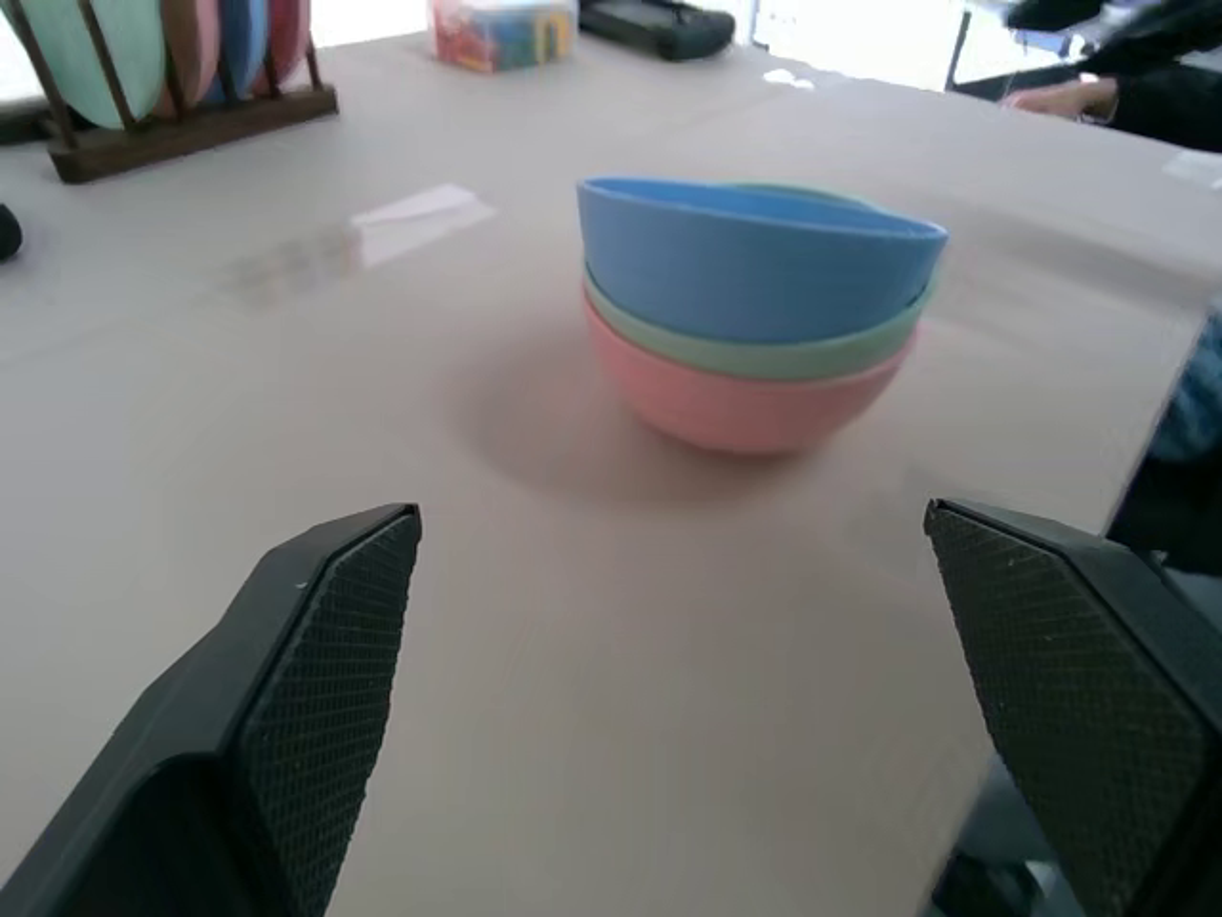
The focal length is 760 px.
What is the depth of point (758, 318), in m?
0.229
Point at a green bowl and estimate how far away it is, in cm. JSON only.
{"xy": [846, 354], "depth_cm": 23.9}
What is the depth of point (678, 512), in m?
0.277
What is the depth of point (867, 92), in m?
0.719
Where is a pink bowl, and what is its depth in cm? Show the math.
Location: (718, 411)
Endpoints: (610, 374), (874, 397)
Apparent size = √((874 - 610)² + (397 - 374)²) = 265 px
Physical size ≈ 9.3 cm
Distance from the camera = focal length · physical size / apparent size = 760 · 9.3 / 265 = 26.7 cm
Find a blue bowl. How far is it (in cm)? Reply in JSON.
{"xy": [722, 262], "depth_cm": 22.1}
